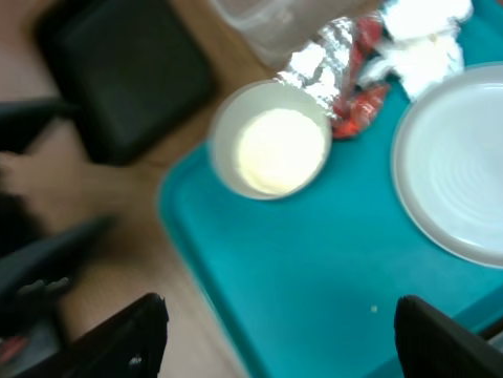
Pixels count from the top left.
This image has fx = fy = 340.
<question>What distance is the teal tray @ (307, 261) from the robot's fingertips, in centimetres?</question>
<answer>25.2</answer>
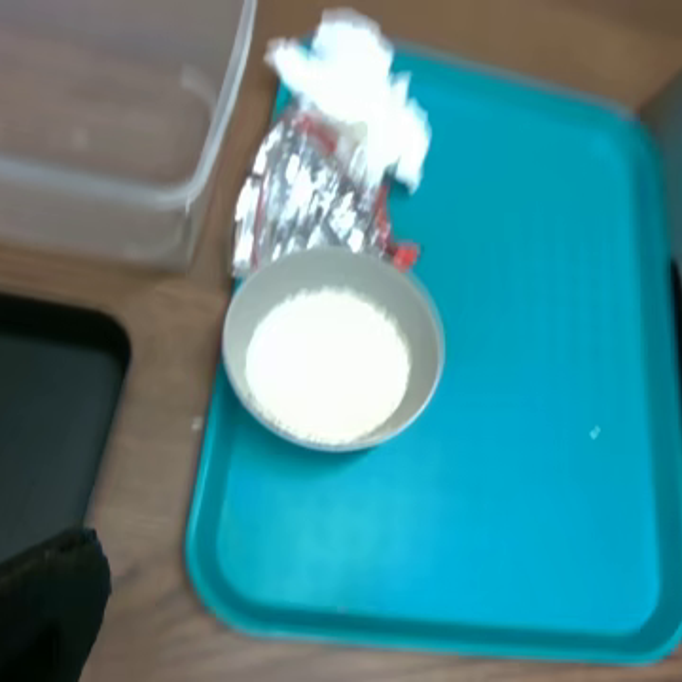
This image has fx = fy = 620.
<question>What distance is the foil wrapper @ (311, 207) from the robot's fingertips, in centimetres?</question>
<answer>30.6</answer>
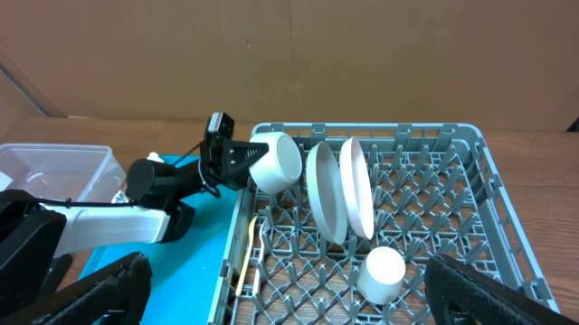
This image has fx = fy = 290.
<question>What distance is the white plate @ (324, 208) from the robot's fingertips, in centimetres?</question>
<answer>40.4</answer>
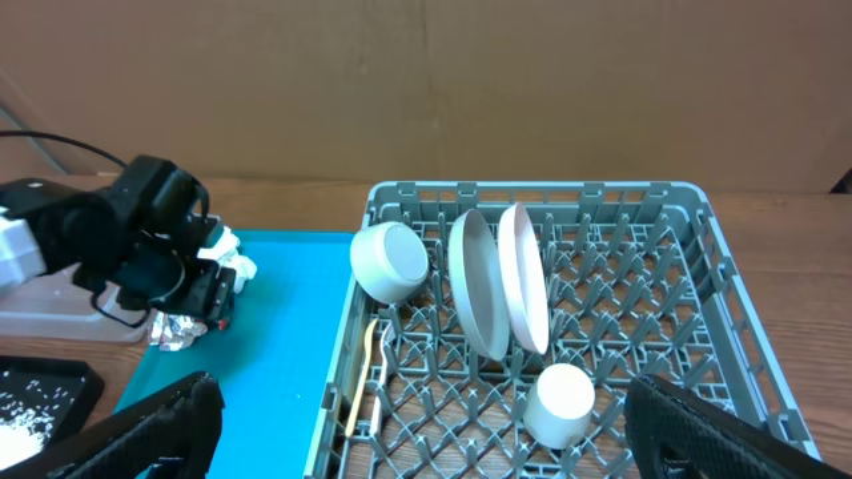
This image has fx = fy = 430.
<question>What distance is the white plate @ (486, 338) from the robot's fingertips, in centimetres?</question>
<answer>41.1</answer>
